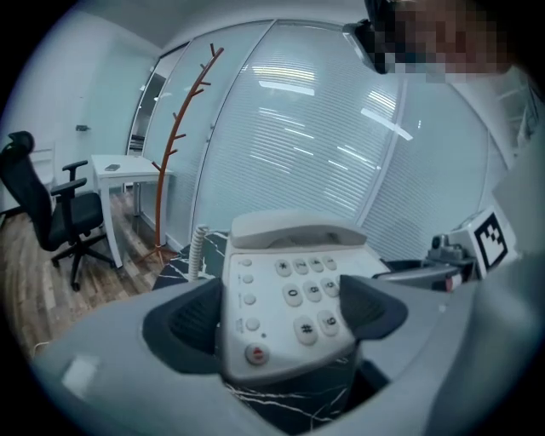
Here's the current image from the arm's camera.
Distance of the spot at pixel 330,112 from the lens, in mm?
583
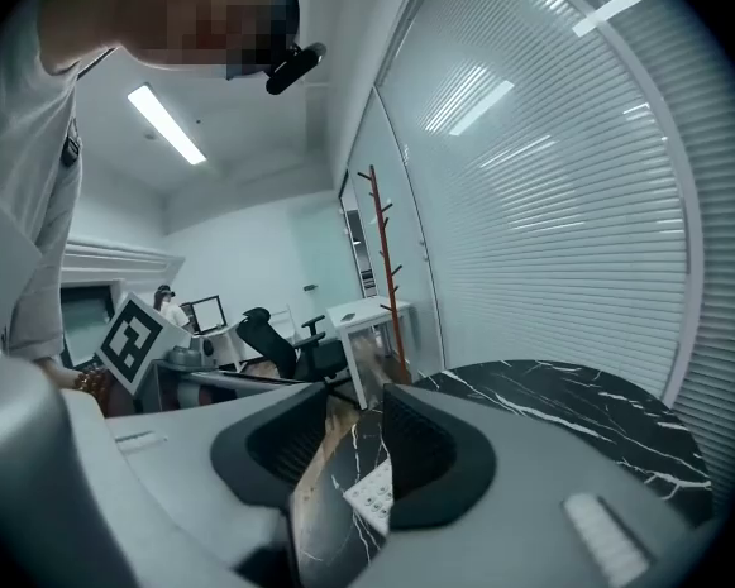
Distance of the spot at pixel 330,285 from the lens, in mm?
3075
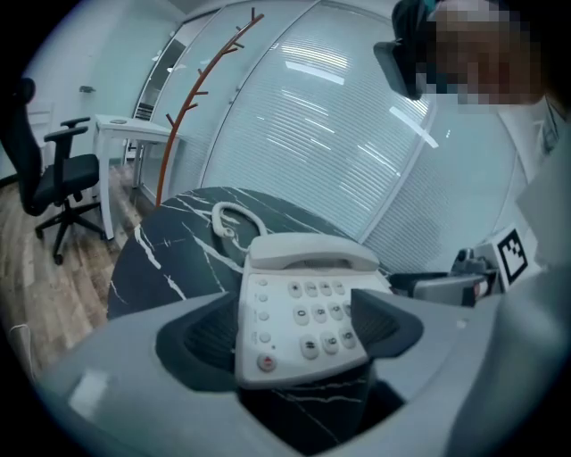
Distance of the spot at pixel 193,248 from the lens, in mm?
158
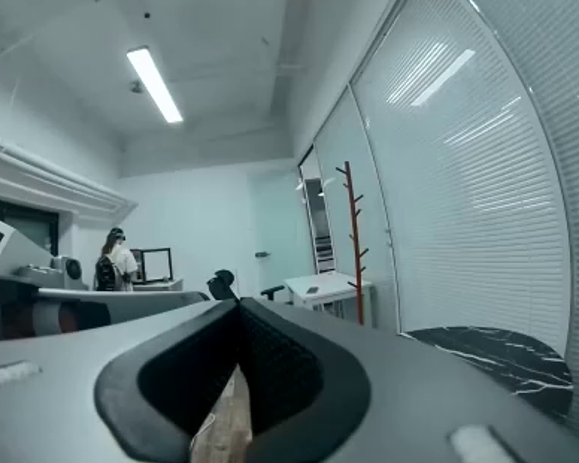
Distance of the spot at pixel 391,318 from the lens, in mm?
1711
